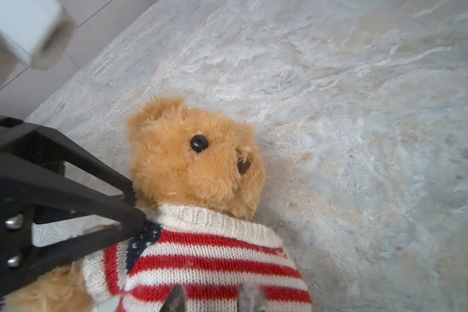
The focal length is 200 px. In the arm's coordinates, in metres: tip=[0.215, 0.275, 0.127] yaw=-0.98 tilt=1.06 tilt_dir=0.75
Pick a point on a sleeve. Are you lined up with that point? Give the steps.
Sleeve: pixel (106, 266)
Going straight down, the gripper lands at: (212, 298)
Gap right in the image ≈ -0.068 m
Gap up in the image ≈ 0.018 m
Image right, in the arm's axes = (cos(yaw), sin(yaw)) = (cos(-0.98), sin(-0.98)) = (0.557, -0.830)
Image up, in the arm's axes = (-sin(yaw), cos(yaw)) = (0.830, 0.557)
Move = gap right × image right + gap up × image up = -0.068 × (0.557, -0.830) + 0.018 × (0.830, 0.557) = (-0.023, 0.066) m
New position = tip + move = (0.215, 0.275) + (-0.023, 0.066) = (0.192, 0.341) m
Length of the move = √((-0.023)² + 0.066²) = 0.070 m
Lined up (within 0.02 m)? 0.070 ≥ 0.02, so no
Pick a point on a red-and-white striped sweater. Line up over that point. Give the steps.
Red-and-white striped sweater: pixel (206, 251)
Going straight down, the gripper lands at: (212, 298)
Gap right in the image ≈ -0.004 m
Gap up in the image ≈ 0.023 m
Image right, in the arm's axes = (cos(yaw), sin(yaw)) = (cos(-0.98), sin(-0.98)) = (0.557, -0.830)
Image up, in the arm's axes = (-sin(yaw), cos(yaw)) = (0.830, 0.557)
Move = gap right × image right + gap up × image up = -0.004 × (0.557, -0.830) + 0.023 × (0.830, 0.557) = (0.017, 0.016) m
New position = tip + move = (0.215, 0.275) + (0.017, 0.016) = (0.232, 0.291) m
Length of the move = √(0.017² + 0.016²) = 0.023 m
Lined up before the move (within 0.02 m)? 0.023 ≥ 0.02, so no
